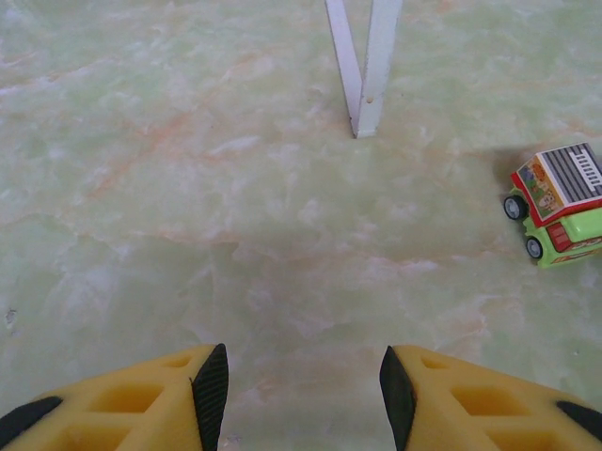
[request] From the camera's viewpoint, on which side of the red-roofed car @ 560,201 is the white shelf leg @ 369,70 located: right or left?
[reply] Left.
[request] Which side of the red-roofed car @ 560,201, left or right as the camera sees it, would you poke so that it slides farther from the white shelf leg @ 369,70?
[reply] Left.
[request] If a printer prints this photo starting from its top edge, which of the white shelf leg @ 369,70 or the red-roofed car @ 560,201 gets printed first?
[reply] The white shelf leg.
